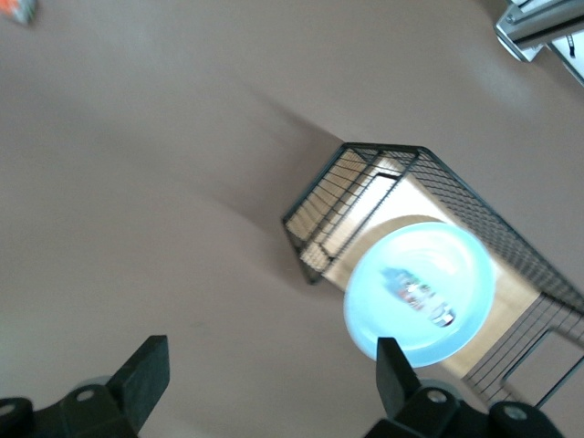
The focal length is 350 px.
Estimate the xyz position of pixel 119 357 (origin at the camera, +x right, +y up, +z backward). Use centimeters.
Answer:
(-28.8, -22.0, -57.5)

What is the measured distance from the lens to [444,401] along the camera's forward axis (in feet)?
0.332

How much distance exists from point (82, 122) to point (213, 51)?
0.207 m

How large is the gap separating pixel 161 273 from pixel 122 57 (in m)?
0.313

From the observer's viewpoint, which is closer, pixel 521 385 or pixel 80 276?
pixel 80 276

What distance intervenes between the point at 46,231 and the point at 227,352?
1.104 ft

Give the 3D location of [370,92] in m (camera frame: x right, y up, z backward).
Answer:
(0.113, 0.194, -0.525)

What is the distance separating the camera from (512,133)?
1.854 ft

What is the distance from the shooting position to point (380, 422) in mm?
86

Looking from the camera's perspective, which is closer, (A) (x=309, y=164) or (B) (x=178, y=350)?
(A) (x=309, y=164)

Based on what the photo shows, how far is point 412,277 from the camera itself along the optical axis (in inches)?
16.81

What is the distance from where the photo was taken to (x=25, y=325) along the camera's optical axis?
0.545 metres

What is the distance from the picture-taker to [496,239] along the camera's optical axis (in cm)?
41.0

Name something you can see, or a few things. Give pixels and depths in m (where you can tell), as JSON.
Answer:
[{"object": "clear bottle", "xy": [414, 292]}, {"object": "plate", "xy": [456, 259], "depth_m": 0.429}]

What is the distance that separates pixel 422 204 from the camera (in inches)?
16.50

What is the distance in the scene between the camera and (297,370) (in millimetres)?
620

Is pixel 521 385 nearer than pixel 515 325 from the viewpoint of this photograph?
No

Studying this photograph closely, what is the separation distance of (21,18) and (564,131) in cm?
80.4
